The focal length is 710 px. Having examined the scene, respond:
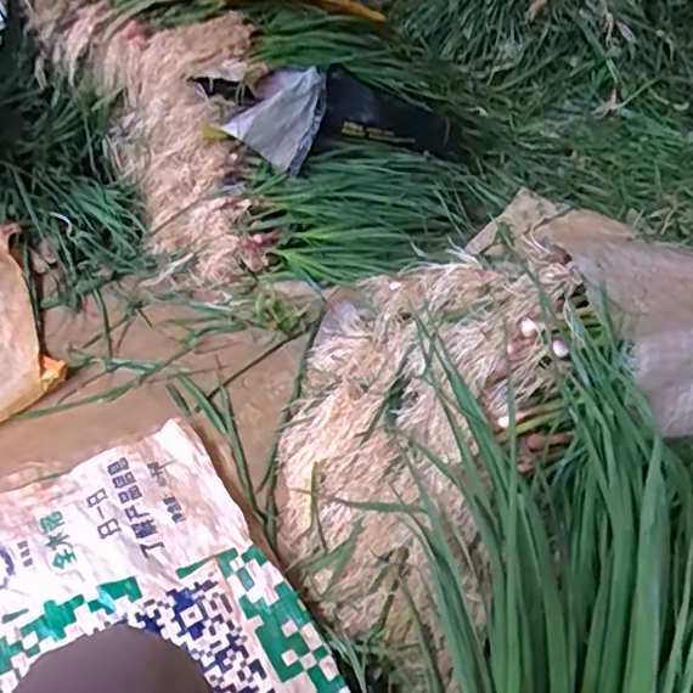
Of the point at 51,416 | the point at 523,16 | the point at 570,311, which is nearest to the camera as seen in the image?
the point at 570,311

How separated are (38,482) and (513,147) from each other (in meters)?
1.236

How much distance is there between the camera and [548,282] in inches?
22.09

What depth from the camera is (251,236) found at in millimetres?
1264

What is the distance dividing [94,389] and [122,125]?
1.523 ft

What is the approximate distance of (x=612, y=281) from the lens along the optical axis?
1.918 ft

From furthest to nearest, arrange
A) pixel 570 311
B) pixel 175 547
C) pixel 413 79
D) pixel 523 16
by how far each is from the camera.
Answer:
pixel 523 16 > pixel 413 79 > pixel 175 547 > pixel 570 311

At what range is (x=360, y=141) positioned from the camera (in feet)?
4.458

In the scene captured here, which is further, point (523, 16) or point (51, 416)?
point (523, 16)

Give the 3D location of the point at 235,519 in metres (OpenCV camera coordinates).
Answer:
(-0.144, 0.225, 0.924)

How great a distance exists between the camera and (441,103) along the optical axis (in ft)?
4.905

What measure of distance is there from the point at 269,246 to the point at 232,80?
281 mm

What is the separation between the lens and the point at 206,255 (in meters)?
1.283

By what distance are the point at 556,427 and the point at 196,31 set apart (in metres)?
0.980

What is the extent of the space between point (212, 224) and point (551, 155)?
827 mm

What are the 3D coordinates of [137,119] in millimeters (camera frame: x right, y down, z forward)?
(-357, -388, 1220)

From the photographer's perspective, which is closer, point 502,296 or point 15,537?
point 502,296

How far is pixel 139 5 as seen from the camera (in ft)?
3.800

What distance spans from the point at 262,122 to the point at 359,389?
0.581 m

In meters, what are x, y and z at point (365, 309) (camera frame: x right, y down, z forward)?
(0.032, -0.064, 1.221)

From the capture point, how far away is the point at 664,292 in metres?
0.581

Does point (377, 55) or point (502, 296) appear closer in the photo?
point (502, 296)

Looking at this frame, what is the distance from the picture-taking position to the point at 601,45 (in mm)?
1771
